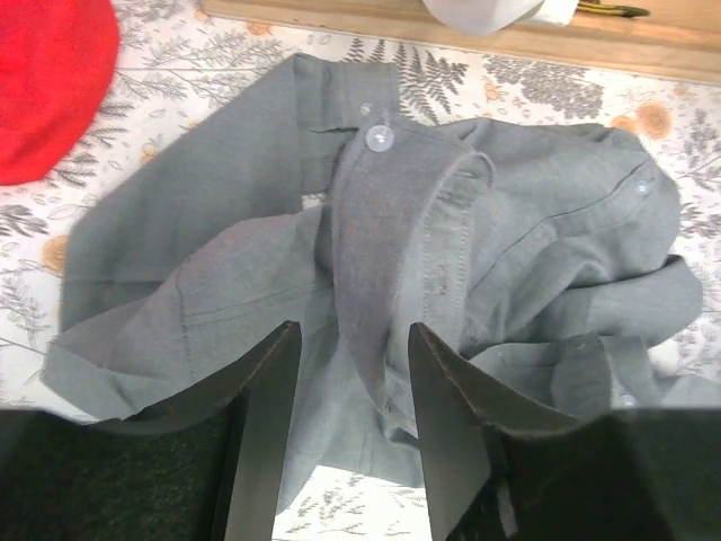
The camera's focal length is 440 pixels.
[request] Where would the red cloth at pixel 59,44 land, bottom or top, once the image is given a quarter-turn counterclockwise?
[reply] bottom
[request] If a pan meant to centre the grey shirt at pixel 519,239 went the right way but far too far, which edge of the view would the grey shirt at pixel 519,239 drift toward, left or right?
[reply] left
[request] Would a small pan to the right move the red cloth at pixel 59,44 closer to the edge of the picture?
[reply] yes
